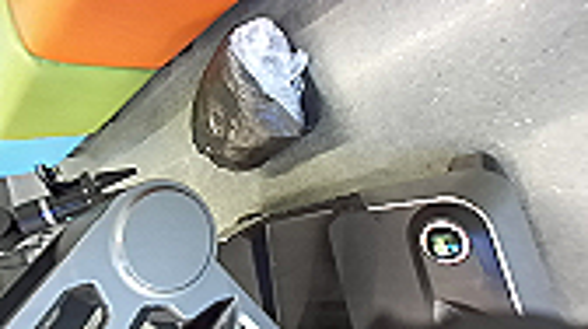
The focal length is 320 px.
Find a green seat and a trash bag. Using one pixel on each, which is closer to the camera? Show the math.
Green seat: pixel (61, 99), depth: about 97.4 cm
Trash bag: pixel (246, 117), depth: about 69.0 cm
Depths: 69.0 < 97.4
Closer to the camera: trash bag
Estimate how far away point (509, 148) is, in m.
0.57
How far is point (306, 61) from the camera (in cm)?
77.7
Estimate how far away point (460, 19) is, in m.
0.60
